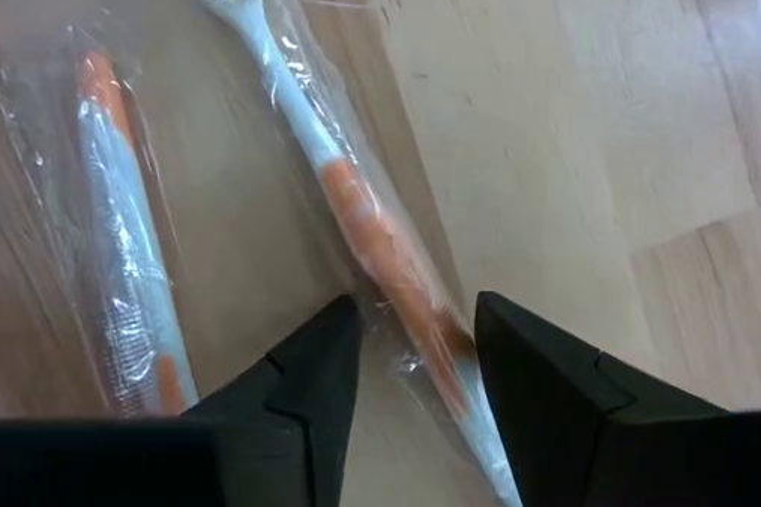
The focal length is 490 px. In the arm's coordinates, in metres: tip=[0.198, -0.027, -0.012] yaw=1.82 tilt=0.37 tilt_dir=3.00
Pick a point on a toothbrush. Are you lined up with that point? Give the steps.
Toothbrush: pixel (333, 161)
Where the gripper would land: (427, 316)
Error right in the image ≈ -0.021 m
Error up in the image ≈ 0.033 m
Image right, in the arm's axes = (cos(yaw), sin(yaw)) = (cos(1.82), sin(1.82)) = (-0.247, 0.969)
Image up, in the arm's axes = (-sin(yaw), cos(yaw)) = (-0.969, -0.247)
Move = error right · image right + error up · image up = -0.021 · (-0.247, 0.969) + 0.033 · (-0.969, -0.247) = (-0.027, -0.028) m
Target = tip + move = (0.198, -0.027) + (-0.027, -0.028) = (0.171, -0.055) m
Distance to move = √((-0.027)² + (-0.028)²) = 0.039 m
Lined up (within 0.02 m)? 0.039 ≥ 0.02, so no
